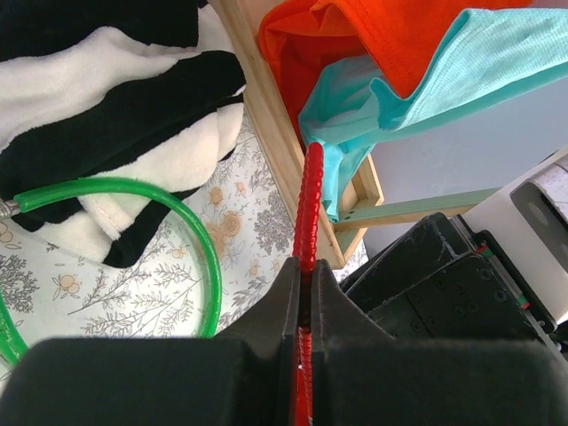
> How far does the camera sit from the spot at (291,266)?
It's roughly 5 in from the lens.
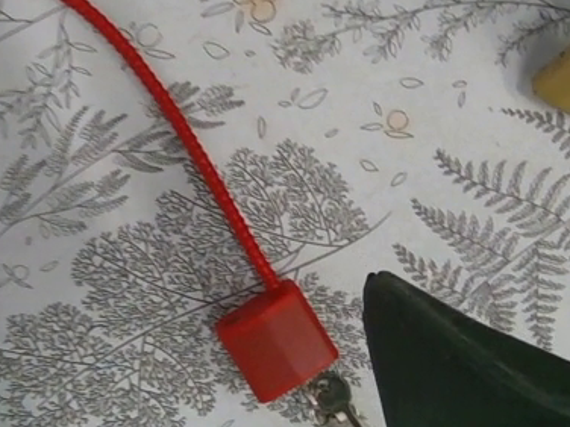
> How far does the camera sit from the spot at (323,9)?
It's roughly 9 in from the lens.
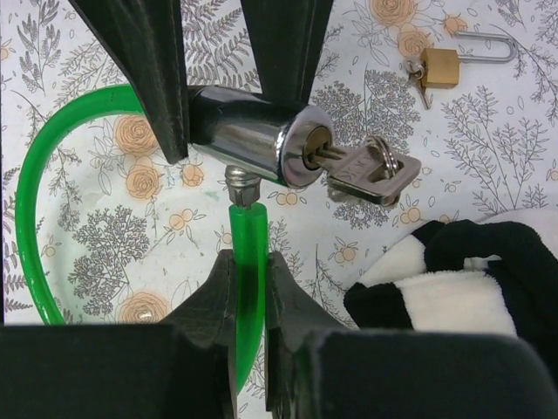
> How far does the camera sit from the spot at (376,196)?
It's roughly 3 in from the lens.
